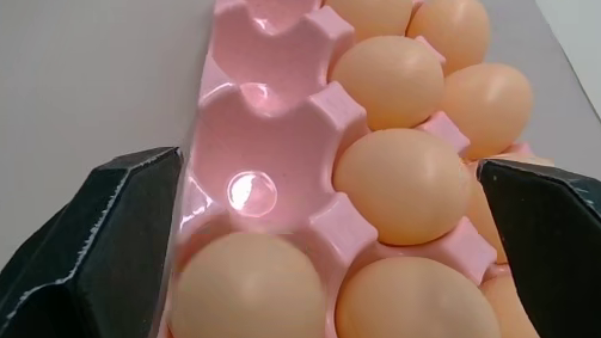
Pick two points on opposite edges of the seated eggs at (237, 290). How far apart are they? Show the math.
Actual size ≈ 3.7 cm
Edges: (174, 290), (323, 292)
Size in pixels = √((323 − 174)² + (292 − 290)²) = 149 px
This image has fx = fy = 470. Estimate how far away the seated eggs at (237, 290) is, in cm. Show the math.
Depth = focal length × actual size / size in pixels = 470 × 3.7 / 149 = 11.7 cm
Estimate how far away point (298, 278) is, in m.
0.113
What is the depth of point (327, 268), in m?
0.131
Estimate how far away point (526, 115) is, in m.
0.193
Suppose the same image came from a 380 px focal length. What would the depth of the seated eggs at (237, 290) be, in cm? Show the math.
Depth = focal length × actual size / size in pixels = 380 × 3.7 / 149 = 9.4 cm
